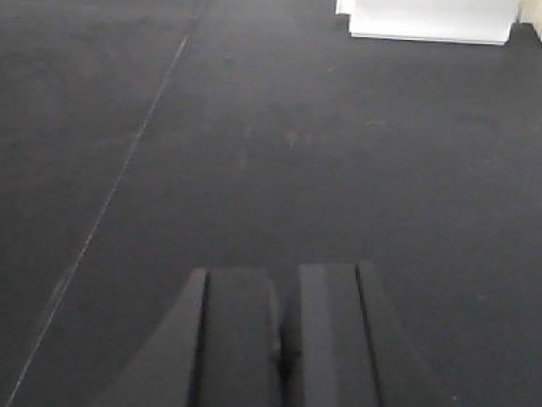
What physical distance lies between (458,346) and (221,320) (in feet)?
0.763

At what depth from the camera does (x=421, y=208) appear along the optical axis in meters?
0.389

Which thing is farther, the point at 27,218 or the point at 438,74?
the point at 438,74

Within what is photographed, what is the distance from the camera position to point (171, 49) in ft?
1.795

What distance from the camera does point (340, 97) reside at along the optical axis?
48.8 cm

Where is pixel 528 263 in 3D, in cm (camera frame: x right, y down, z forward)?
(12.9, 3.0, 35.5)

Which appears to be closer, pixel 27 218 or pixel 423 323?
pixel 423 323

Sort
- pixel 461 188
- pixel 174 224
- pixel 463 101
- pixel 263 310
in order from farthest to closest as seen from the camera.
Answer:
pixel 463 101
pixel 461 188
pixel 174 224
pixel 263 310

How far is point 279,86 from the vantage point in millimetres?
500

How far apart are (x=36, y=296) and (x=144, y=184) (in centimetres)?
9.6

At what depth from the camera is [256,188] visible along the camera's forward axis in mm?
400

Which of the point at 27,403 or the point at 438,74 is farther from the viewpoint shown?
the point at 438,74

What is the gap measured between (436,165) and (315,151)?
0.073 meters

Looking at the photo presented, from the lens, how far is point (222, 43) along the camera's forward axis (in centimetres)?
55.9

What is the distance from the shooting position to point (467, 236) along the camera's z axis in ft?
1.215

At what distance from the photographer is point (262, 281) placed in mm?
108

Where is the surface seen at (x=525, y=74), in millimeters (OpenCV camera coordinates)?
(192, -97, 524)

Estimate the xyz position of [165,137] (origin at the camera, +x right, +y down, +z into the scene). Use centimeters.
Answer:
(-6.6, -4.2, 44.0)

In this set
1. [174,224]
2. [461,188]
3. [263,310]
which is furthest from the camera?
[461,188]

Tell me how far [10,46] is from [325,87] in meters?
0.249

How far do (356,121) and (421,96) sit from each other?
63 millimetres

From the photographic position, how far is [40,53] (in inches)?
21.10

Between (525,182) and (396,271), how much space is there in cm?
11.7
